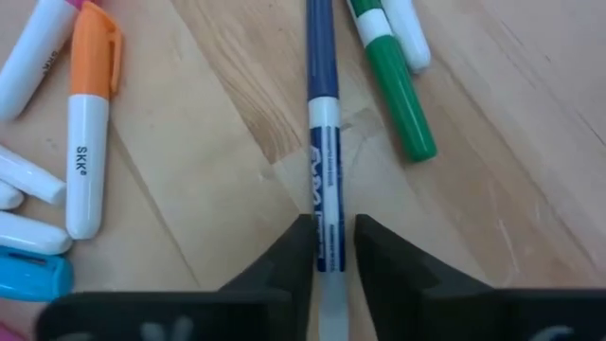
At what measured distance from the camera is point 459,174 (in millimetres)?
105

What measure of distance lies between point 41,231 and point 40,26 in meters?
0.069

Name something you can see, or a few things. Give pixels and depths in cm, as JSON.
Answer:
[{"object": "blue marker", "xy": [322, 113], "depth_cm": 10.1}]

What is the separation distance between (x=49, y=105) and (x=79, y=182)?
33 mm

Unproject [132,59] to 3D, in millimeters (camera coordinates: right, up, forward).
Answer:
(-62, 41, 110)

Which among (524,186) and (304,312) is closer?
(304,312)

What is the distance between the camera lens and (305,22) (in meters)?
0.111

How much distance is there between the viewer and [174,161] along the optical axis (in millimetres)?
105

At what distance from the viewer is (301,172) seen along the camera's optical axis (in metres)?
0.105

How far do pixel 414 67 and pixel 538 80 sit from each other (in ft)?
0.151

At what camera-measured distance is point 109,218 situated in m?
0.103

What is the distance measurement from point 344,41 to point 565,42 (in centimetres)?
8.0

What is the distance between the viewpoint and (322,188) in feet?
0.324

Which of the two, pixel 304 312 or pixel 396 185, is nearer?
pixel 304 312

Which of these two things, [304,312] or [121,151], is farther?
[121,151]

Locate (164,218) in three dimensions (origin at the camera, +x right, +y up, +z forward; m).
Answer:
(-0.047, -0.015, 0.103)

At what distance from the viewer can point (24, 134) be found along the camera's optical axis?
10.6 cm

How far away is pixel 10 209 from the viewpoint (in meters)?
0.102
